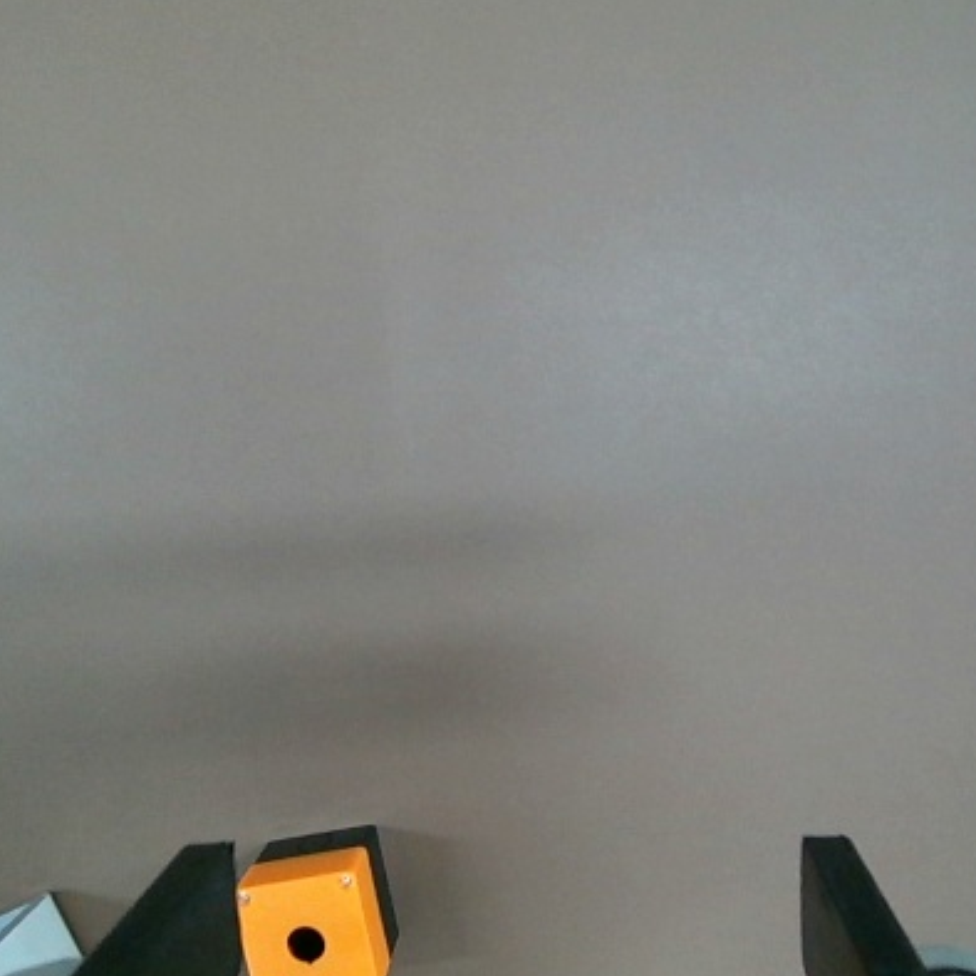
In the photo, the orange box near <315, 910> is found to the left of the gripper.
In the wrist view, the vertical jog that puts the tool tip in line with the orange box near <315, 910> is 21.4 centimeters down.
